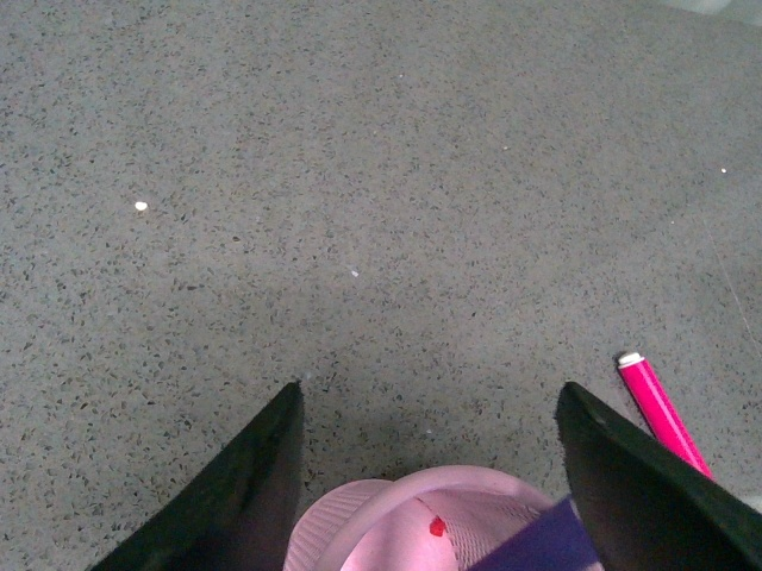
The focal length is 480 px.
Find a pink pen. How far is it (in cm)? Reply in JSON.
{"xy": [636, 371], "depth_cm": 27.0}
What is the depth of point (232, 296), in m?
0.230
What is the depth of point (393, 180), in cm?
29.0
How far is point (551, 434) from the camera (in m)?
0.251
